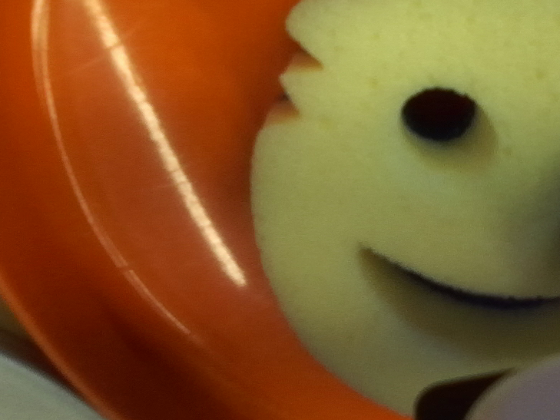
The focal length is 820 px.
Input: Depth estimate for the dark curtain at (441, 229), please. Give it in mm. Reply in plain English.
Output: This photo doesn't show any dark curtain.
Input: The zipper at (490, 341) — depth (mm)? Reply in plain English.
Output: This photo doesn't show any zipper.
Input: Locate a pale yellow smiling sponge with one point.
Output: (527, 190)
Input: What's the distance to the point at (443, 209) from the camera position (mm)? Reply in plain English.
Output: The point at (443, 209) has a depth from the camera of 155mm.
